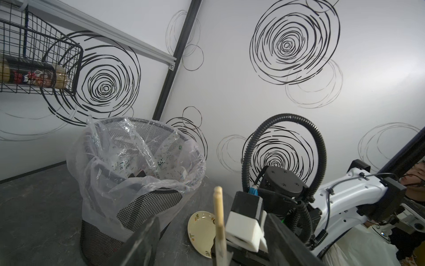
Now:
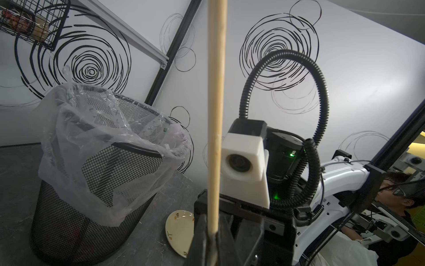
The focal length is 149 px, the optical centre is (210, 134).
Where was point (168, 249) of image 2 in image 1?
[192, 249]
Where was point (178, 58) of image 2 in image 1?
[185, 57]
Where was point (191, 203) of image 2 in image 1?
[208, 202]
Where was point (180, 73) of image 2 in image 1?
[188, 73]
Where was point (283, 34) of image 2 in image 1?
[298, 19]
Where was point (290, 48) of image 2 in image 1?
[306, 35]
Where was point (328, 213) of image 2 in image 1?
[345, 220]
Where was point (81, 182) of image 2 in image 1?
[116, 222]
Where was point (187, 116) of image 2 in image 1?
[198, 115]
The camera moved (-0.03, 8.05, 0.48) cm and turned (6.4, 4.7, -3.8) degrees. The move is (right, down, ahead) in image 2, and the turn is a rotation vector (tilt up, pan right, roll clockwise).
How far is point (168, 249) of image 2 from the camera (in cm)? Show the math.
In image 1: (192, 249)
Lens distortion: small, but non-square pixels can throw off triangulation
Depth ≈ 40.0 cm
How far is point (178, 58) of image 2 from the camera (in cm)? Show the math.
In image 1: (185, 57)
Lens distortion: small, but non-square pixels can throw off triangulation
Depth ≈ 77.6 cm
